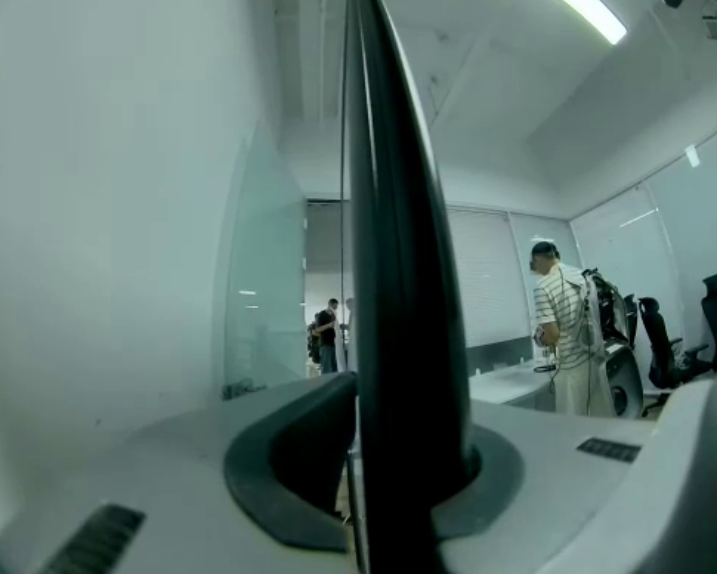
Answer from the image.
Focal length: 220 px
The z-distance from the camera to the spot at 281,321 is 1.22 m.
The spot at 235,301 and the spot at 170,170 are 0.51 m apart.
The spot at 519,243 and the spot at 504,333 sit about 0.94 m from each other.
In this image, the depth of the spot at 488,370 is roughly 1.65 m.
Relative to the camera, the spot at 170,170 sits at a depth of 0.48 m.
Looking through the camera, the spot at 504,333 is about 1.75 m away.
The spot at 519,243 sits 1.91 m from the camera.
